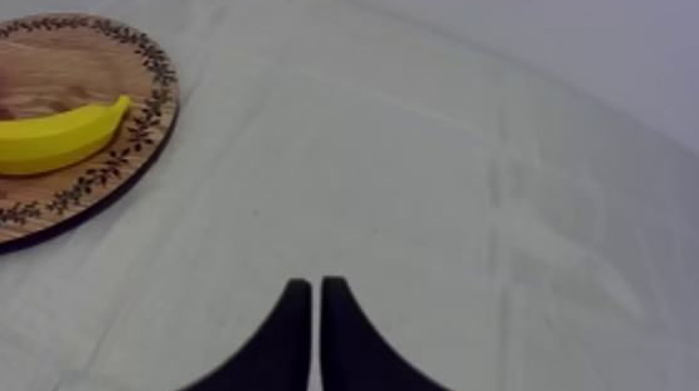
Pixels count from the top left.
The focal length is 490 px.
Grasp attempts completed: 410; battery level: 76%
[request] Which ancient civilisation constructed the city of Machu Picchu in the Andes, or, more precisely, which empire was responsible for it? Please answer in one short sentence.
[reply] Machu Picchu was constructed by the Inca Empire.
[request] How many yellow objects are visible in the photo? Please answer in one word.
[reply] One
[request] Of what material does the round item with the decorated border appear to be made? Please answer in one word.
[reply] Wood
[request] how about pixel (548,67), is it farther than 40 inches from the camera
[reply] nope
[request] Give me the range from the camera to pixel (149,78). Round it. Reply in plain English.
[reply] Roughly 16 inches.
[request] Compare the depth of pixel (452,110) and the board at (87,187). Which is farther? Reply in plain English.
[reply] Pixel (452,110) is the more distant one.
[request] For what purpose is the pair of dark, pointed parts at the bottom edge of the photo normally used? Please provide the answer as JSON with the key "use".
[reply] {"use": "gripping objects"}
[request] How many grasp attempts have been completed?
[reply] A total of 410 grasp attempts have been completed.
